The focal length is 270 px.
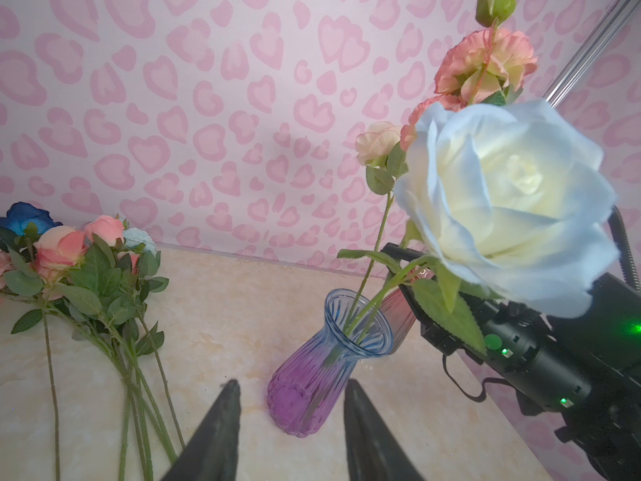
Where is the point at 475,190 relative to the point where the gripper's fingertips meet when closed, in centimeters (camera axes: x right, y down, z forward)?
(6.6, -6.7, 0.9)

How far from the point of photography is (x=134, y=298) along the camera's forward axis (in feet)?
1.335

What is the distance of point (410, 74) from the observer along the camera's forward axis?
630 mm

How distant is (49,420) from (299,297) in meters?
0.485

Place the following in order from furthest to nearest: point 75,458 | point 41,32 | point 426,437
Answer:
1. point 426,437
2. point 41,32
3. point 75,458

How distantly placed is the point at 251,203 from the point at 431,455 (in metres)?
0.607

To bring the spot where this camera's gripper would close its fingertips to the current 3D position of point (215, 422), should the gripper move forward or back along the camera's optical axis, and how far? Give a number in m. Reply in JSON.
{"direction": "back", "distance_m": 0.023}

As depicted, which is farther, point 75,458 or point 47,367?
point 47,367

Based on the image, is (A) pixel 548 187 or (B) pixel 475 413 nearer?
(A) pixel 548 187

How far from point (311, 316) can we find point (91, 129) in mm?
571

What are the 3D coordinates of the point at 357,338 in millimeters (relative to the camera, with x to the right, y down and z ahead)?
(45, 116, 351)

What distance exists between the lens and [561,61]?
757mm

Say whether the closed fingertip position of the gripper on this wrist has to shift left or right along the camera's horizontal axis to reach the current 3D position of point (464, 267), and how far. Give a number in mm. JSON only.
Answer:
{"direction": "right", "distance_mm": 63}

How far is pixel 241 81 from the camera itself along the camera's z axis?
50.1cm

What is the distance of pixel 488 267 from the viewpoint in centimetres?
10.0

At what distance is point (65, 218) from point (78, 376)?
33.9 centimetres

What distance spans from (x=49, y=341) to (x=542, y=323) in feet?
1.968

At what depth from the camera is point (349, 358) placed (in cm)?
34.8

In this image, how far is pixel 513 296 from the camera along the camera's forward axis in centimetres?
10.2

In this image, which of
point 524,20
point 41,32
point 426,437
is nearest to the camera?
point 41,32

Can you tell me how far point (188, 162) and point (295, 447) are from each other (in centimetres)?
52.6

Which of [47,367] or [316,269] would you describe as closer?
[47,367]

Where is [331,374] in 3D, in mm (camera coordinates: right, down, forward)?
(12, 167, 364)

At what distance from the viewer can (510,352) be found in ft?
0.888

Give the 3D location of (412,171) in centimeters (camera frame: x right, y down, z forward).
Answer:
(3.7, -2.7, 11.6)

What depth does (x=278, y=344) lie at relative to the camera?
542 millimetres

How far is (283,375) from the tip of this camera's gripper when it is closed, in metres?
0.357
